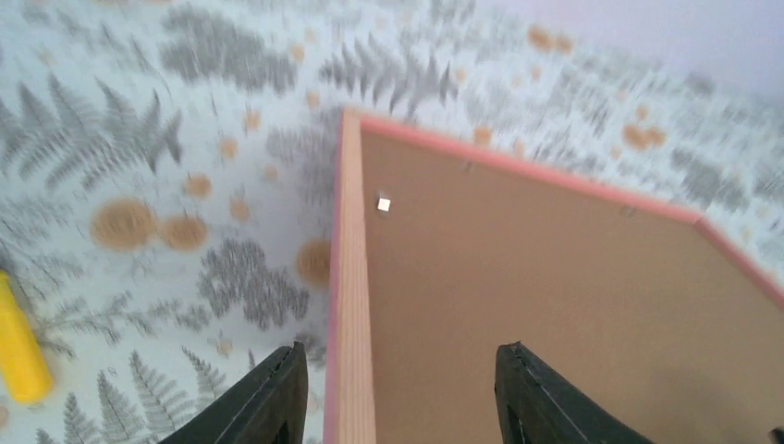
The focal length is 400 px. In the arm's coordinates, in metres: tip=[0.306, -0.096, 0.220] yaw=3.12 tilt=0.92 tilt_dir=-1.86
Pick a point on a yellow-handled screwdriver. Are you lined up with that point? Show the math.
Yellow-handled screwdriver: pixel (25, 372)
Where the gripper would land if lowered vertically: (300, 393)
Error right in the picture: about -0.158 m
Error up in the picture: about 0.009 m
Picture right, in the arm's axes = (cos(yaw), sin(yaw)) = (cos(3.12), sin(3.12)) = (-1.000, 0.022)
Picture up, in the arm's axes = (-sin(yaw), cos(yaw)) = (-0.022, -1.000)
Move = error right * picture right + error up * picture up = -0.158 * (-1.000, 0.022) + 0.009 * (-0.022, -1.000) = (0.158, -0.012) m
Target = tip + move = (0.306, -0.096) + (0.158, -0.012) = (0.464, -0.108) m
Distance to move = sqrt(0.158^2 + (-0.012)^2) = 0.158 m
Lined up (within 0.02 m)? 0.158 >= 0.02, so no
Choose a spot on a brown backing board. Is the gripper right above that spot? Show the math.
Brown backing board: pixel (513, 259)
Where the gripper would land if lowered vertically: (300, 393)
Error right in the picture: about 0.142 m
Error up in the picture: about 0.092 m
Picture right, in the arm's axes = (cos(yaw), sin(yaw)) = (cos(3.12), sin(3.12)) = (-1.000, 0.022)
Picture up, in the arm's axes = (-sin(yaw), cos(yaw)) = (-0.022, -1.000)
Move = error right * picture right + error up * picture up = 0.142 * (-1.000, 0.022) + 0.092 * (-0.022, -1.000) = (-0.144, -0.089) m
Target = tip + move = (0.306, -0.096) + (-0.144, -0.089) = (0.162, -0.185) m
Distance to move = sqrt((-0.144)^2 + (-0.089)^2) = 0.169 m
Lined up (within 0.02 m)? 0.169 >= 0.02, so no
